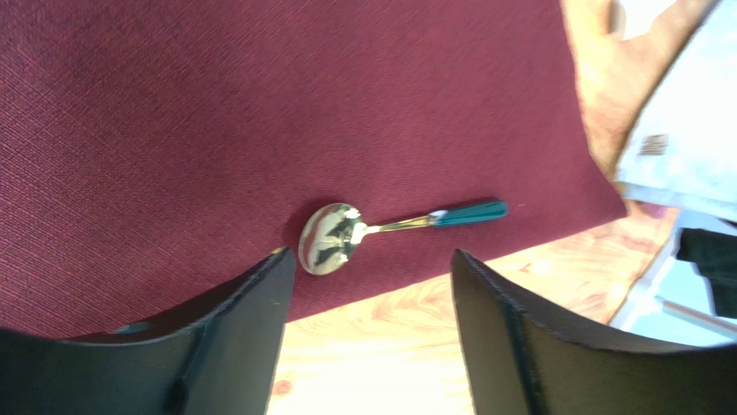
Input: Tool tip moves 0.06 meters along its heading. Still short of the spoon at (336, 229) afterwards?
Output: no
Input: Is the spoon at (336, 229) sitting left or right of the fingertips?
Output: left
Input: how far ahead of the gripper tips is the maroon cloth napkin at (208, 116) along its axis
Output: 2.0 inches
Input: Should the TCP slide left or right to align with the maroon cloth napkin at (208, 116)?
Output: left
